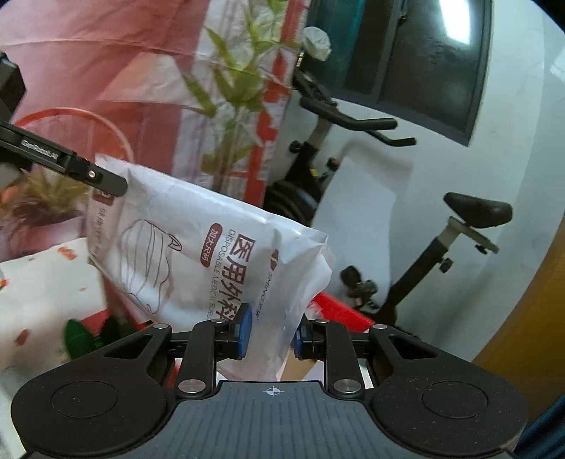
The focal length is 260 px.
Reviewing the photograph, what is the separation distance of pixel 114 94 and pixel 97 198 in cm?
36.2

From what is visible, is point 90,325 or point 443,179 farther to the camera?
point 443,179

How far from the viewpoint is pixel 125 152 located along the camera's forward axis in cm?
50.6

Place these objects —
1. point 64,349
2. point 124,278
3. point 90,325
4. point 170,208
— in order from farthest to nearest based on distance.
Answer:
1. point 90,325
2. point 64,349
3. point 124,278
4. point 170,208

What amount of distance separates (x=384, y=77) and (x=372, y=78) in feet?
0.23

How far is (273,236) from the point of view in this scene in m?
0.14

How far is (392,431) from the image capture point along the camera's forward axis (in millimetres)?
42

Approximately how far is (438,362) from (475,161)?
1083 mm

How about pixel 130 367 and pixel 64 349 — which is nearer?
pixel 130 367

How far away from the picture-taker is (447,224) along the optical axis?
68.1 cm

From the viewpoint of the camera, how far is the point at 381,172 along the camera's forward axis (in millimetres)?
1022

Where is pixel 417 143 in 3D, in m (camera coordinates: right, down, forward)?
(0.595, -0.419, 0.899)

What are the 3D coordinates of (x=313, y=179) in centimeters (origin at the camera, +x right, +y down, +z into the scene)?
(15.1, -24.7, 94.0)

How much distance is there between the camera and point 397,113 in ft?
3.26

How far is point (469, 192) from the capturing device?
0.81 m

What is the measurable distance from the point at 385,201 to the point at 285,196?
403 millimetres

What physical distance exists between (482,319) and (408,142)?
0.68 meters

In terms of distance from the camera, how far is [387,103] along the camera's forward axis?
1.03m

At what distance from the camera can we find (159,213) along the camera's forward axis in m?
0.18

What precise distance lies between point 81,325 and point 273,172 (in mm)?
914

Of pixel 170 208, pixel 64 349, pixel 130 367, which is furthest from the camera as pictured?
pixel 64 349

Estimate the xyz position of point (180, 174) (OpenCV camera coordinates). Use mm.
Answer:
(-245, -192, 660)

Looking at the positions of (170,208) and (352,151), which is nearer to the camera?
(170,208)
